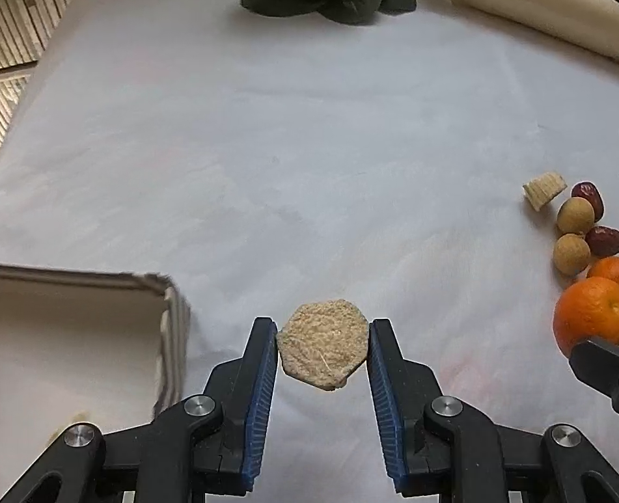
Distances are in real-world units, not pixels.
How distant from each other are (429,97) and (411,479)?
0.26 metres

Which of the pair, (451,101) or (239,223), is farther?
(451,101)

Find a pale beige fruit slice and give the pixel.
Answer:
(323, 354)

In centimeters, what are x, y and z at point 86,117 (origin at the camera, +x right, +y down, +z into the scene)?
(-16.1, -9.4, 24.5)

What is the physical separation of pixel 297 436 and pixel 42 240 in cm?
17.9

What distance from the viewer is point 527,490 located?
0.07 m

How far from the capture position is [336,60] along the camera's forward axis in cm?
27.4

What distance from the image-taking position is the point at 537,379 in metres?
0.17

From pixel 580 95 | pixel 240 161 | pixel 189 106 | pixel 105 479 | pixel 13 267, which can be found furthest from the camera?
pixel 580 95

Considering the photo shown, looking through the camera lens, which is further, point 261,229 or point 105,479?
point 261,229

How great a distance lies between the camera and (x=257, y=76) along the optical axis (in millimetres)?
264

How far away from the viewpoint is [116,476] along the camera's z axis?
66mm

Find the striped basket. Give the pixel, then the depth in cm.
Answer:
[168, 326], 15.1 cm

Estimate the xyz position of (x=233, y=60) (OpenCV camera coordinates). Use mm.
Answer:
(-57, -142, 272)

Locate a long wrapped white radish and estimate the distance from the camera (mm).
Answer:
(539,0), 285 mm

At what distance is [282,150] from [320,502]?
0.19 meters

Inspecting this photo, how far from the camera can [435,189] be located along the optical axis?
0.737ft

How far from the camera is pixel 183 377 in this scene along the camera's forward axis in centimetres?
16.8

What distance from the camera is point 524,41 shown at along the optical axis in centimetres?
30.9

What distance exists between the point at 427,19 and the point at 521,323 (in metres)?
0.28
